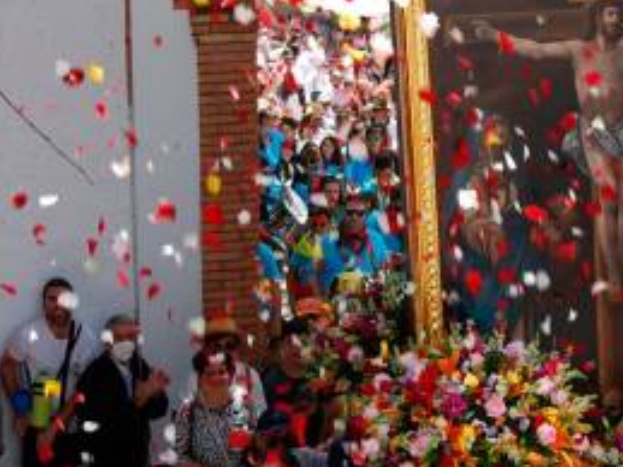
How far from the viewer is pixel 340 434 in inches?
328

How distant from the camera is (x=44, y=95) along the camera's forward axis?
34.7ft

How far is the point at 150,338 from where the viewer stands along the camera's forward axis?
36.2 ft

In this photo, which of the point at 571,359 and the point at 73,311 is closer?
the point at 571,359

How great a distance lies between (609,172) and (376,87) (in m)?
5.72

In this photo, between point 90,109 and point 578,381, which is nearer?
point 578,381

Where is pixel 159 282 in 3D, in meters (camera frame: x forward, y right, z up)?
(11.01, -0.85, -0.28)

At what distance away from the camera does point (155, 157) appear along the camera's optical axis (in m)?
10.9

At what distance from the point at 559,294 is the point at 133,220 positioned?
314cm

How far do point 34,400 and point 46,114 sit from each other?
1548 mm

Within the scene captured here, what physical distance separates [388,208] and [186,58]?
1667mm

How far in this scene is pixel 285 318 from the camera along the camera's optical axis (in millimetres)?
10830

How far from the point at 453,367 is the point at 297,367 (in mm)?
1805

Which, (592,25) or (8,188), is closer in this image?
(592,25)

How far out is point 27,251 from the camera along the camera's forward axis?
10.7 metres

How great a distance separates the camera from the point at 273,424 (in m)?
9.08

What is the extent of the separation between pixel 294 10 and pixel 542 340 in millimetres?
7748

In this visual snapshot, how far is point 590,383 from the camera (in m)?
8.73

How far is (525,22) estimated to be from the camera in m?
8.29

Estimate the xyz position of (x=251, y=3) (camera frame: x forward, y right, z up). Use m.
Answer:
(10.78, -0.33, 1.28)

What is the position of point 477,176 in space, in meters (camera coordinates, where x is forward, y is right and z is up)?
(8.26, 0.71, 0.24)
